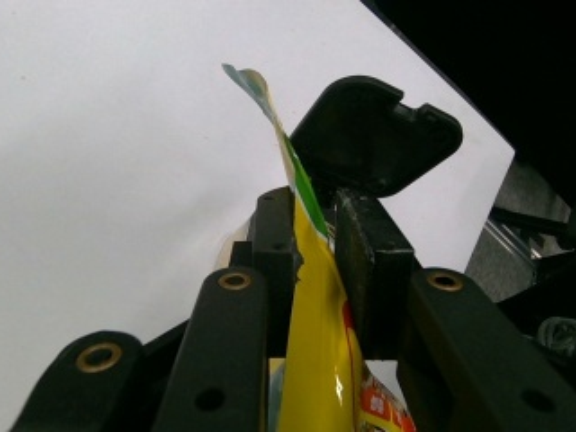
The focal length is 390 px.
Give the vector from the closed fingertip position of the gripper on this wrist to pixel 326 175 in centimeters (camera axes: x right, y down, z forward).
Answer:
(1.6, -2.5, 11.4)

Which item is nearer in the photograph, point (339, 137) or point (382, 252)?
point (382, 252)

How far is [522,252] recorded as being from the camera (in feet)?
4.667

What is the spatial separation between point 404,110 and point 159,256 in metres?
0.182

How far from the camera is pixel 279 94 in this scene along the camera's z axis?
1.155 ft

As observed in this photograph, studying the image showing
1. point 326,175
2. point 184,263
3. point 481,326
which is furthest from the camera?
point 184,263

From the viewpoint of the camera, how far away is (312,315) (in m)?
0.083

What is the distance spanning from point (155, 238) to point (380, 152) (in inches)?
6.34

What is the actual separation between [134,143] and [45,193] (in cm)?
6.9

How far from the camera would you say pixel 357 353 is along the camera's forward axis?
8.3cm

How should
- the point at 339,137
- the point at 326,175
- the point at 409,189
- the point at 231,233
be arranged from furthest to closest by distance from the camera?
1. the point at 409,189
2. the point at 231,233
3. the point at 326,175
4. the point at 339,137

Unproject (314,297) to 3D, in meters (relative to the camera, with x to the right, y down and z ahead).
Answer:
(0.006, 0.018, 0.086)

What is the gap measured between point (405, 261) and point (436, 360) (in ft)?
0.069

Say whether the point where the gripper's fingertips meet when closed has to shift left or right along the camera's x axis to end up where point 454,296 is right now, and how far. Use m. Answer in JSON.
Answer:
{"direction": "right", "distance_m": 0.024}

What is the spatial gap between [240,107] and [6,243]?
0.198 metres

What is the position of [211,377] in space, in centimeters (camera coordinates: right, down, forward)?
(-1.1, 2.2, 5.3)

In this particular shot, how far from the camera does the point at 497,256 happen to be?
137.5cm

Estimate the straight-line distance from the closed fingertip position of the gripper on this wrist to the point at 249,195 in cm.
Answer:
20.1

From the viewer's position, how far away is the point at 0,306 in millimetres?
219

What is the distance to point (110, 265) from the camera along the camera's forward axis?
25.1 centimetres

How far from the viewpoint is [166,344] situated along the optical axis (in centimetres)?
7.0

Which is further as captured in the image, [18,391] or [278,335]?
[18,391]

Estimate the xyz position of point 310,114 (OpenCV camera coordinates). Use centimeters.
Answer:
(1.1, -4.8, 18.6)

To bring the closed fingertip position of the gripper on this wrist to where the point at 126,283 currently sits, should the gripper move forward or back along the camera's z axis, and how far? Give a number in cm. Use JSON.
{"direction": "forward", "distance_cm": 14.0}

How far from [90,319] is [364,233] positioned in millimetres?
213

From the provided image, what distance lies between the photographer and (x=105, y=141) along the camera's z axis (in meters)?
0.274

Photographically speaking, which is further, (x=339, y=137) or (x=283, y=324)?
(x=339, y=137)
